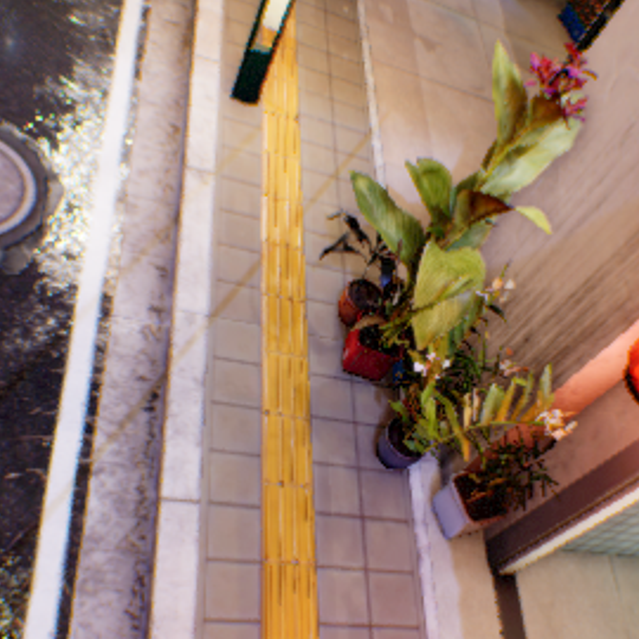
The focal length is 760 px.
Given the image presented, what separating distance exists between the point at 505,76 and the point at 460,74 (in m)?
4.64

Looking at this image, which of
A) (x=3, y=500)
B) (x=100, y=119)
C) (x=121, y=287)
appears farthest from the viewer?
(x=100, y=119)

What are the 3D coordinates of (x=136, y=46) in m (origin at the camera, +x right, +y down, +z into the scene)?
(-1.57, -2.35, 7.02)

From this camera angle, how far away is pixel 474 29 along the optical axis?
9158 mm

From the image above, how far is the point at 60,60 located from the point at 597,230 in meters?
4.65

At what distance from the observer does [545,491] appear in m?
4.49

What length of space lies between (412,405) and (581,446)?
1.06 metres

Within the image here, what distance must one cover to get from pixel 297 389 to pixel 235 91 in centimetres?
285

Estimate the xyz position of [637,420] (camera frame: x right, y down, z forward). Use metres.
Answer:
(1.70, 0.54, 3.87)

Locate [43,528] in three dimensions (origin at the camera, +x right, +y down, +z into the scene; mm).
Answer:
(-1534, 1191, 4295)

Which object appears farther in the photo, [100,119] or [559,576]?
[100,119]

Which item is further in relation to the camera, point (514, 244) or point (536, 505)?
point (514, 244)

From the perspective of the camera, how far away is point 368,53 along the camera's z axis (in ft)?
26.2

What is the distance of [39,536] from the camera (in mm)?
4262

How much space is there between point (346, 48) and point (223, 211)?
114 inches

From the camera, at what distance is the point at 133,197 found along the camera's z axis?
5967mm

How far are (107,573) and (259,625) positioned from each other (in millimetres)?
899

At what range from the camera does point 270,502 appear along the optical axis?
4631 millimetres

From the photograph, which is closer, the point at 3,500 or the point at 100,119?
the point at 3,500

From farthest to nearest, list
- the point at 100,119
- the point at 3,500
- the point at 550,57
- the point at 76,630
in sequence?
the point at 550,57, the point at 100,119, the point at 3,500, the point at 76,630

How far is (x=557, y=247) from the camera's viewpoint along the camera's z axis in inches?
174

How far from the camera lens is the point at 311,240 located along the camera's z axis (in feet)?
20.0

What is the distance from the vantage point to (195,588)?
13.7 feet
